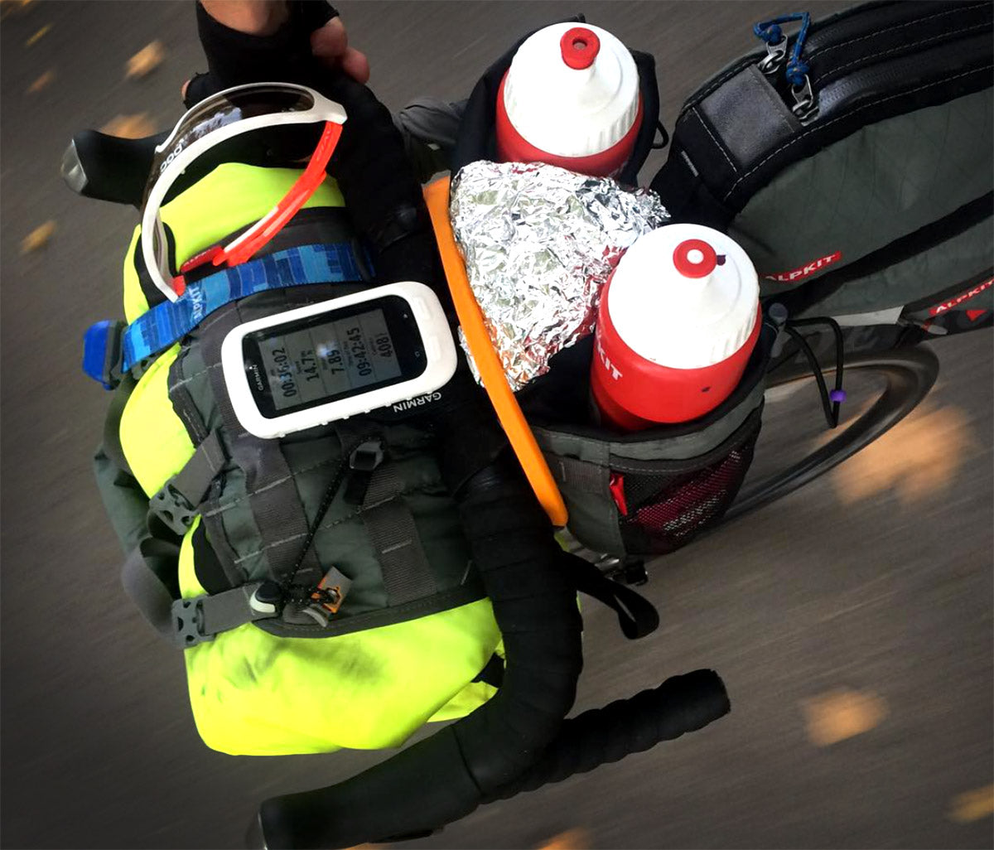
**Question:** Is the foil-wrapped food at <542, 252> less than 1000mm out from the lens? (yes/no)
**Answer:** Yes

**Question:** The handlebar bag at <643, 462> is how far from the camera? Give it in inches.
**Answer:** About 26in

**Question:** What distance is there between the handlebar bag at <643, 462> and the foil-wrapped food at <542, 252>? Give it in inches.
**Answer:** About 4in

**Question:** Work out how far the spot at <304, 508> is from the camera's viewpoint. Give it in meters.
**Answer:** About 0.72m

